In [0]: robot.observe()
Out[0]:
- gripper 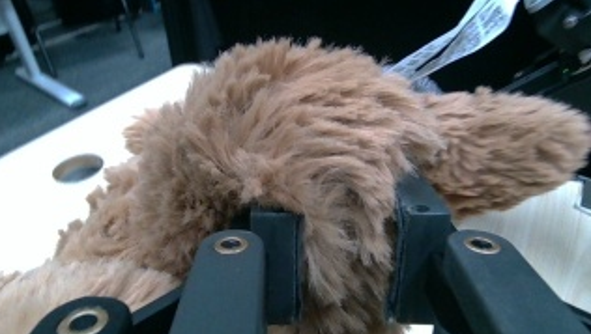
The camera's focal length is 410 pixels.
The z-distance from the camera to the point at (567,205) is 37.6 centimetres.
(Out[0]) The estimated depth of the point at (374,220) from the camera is 8.5 centimetres.
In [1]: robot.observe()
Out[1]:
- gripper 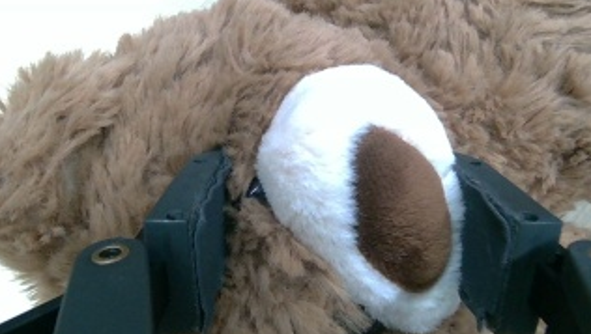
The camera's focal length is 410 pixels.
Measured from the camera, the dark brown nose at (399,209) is 8.4 centimetres away.
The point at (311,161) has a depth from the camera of 8.8 centimetres.
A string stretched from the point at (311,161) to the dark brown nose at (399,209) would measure 2.1 centimetres.
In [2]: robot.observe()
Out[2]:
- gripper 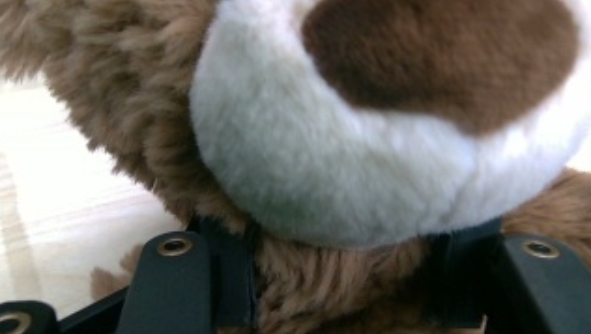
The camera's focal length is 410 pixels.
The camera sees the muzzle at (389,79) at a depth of 5.7 centimetres.
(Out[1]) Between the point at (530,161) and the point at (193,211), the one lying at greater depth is the point at (530,161).
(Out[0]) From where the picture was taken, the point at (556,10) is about 23.5 centimetres away.
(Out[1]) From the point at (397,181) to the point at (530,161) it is 7.1 centimetres.
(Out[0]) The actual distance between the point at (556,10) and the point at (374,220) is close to 22.8 centimetres.
